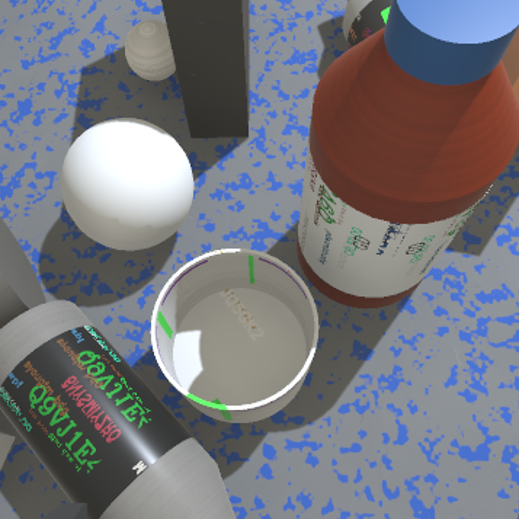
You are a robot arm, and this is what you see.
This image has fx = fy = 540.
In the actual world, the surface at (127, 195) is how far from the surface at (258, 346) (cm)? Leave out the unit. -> 8.3
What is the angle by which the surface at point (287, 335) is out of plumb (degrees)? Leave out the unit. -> 90
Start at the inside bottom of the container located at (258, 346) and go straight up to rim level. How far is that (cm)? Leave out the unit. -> 3.8
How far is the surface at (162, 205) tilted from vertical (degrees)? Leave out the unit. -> 26
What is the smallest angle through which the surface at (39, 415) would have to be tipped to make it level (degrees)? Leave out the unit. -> 25
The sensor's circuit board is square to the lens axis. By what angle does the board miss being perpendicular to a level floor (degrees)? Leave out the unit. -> 66
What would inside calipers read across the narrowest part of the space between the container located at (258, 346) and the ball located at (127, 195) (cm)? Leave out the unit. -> 2.5
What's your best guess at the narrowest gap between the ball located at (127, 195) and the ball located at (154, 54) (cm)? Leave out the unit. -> 4.7
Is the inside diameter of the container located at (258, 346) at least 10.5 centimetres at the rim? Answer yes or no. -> no
